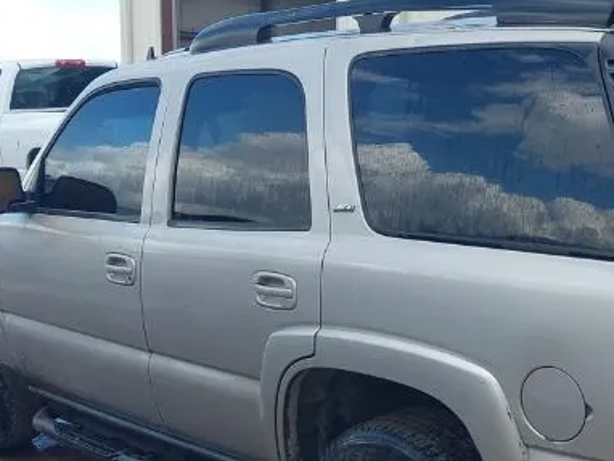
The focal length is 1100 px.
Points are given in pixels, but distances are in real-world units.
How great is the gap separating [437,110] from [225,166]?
100 cm

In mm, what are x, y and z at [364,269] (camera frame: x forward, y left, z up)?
(3219, -167, -113)

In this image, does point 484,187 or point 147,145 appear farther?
point 147,145

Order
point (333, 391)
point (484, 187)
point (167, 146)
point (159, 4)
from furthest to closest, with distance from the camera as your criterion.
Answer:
1. point (159, 4)
2. point (167, 146)
3. point (333, 391)
4. point (484, 187)

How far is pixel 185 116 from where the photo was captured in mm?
4129

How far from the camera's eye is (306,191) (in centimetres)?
353

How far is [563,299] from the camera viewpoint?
2656 mm

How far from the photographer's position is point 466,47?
3128 millimetres

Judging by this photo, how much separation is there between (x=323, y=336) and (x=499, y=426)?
707 mm

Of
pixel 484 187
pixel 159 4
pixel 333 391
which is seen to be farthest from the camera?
pixel 159 4

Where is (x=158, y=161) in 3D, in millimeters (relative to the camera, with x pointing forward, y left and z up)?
(4189, 544, 252)

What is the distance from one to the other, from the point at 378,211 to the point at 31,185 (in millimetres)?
2227

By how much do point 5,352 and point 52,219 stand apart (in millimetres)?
794

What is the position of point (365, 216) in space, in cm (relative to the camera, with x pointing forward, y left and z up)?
(331, -18, 4)

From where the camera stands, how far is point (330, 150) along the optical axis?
136 inches

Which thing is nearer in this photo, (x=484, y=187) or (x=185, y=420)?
(x=484, y=187)

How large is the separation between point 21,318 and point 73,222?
63 cm

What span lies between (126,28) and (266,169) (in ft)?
43.9

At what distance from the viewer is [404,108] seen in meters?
3.28

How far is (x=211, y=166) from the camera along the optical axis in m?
3.98

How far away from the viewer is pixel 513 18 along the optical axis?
311cm

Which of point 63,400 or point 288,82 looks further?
point 63,400

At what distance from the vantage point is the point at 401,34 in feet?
11.1
